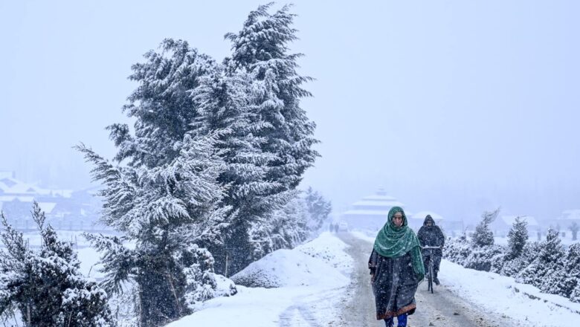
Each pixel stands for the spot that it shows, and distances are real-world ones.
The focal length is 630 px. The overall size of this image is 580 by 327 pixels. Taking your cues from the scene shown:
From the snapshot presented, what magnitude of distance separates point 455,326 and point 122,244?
758 centimetres

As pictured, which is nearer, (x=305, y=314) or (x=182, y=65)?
(x=305, y=314)

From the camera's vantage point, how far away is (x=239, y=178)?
20.1 meters

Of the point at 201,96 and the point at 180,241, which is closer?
the point at 180,241

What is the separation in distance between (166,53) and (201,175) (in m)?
11.5

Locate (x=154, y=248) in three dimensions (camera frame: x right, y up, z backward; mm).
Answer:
(-3159, -1982, -14625)

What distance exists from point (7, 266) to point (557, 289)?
14384mm

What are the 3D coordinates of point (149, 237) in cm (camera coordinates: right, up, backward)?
(-325, -171, -1449)

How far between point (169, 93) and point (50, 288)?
13.0m

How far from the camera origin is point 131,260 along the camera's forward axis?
14461 mm

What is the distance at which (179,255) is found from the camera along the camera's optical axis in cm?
1478

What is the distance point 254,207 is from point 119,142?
20.4ft

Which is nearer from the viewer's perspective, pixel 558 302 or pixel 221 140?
pixel 558 302

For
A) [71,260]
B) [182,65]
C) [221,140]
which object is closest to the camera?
[71,260]

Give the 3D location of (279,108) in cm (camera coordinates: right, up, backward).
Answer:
(-38, 207, -2353)

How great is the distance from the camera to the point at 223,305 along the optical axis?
548 inches

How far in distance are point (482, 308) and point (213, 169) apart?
6.93 metres

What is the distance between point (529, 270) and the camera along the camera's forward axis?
20.1m

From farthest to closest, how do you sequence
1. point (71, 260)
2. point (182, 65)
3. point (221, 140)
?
point (182, 65) → point (221, 140) → point (71, 260)

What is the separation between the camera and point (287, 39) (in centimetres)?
2536

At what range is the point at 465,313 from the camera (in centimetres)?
1328

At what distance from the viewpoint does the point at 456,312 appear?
13422 millimetres

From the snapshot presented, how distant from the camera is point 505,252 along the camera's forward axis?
2762 cm
